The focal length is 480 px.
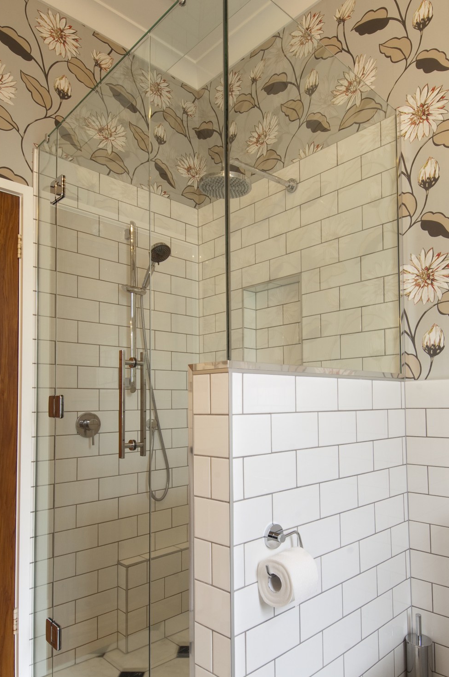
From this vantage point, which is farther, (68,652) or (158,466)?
(68,652)

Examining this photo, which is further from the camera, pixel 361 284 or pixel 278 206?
pixel 361 284

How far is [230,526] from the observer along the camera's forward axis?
106 centimetres

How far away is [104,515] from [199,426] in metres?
0.64

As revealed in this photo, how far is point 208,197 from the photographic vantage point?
123 cm

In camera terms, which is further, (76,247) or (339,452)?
(76,247)

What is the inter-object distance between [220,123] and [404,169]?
0.98 meters

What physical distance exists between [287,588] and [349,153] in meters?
1.39

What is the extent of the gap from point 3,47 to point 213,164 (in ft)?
5.37

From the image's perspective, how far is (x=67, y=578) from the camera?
5.89 feet

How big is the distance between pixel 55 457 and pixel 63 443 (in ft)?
0.32

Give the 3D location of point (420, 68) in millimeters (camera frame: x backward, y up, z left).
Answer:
(-1856, 1024, -750)

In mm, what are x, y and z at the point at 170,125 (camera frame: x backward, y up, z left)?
(-1335, 566, 143)

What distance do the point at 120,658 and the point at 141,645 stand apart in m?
0.17

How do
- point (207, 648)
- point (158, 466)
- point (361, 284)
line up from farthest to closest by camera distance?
point (361, 284) > point (158, 466) > point (207, 648)

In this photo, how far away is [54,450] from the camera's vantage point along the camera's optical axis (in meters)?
1.97

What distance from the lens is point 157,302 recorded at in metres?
1.33

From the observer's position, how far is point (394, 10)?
198 centimetres

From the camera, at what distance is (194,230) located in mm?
1255

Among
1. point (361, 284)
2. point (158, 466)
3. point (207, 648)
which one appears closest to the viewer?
point (207, 648)

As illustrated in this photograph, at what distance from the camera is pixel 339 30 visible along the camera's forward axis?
2.21 m

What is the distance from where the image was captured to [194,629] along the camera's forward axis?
1130 millimetres

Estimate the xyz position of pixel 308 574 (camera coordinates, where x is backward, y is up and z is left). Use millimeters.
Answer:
(-1084, -554, -197)
